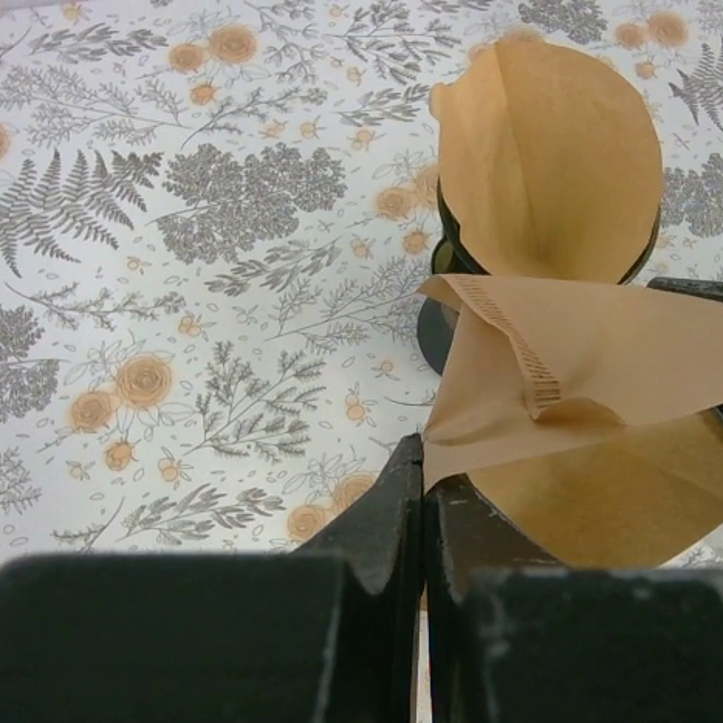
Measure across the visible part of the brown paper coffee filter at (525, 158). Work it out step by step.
Real size ≈ 8.9 cm
Opposite edges: (440, 153), (661, 168)
Apparent size = sqrt((661 - 440)^2 + (168 - 153)^2) = 222 px
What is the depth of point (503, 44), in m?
0.265
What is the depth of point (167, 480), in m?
0.429
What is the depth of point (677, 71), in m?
0.569
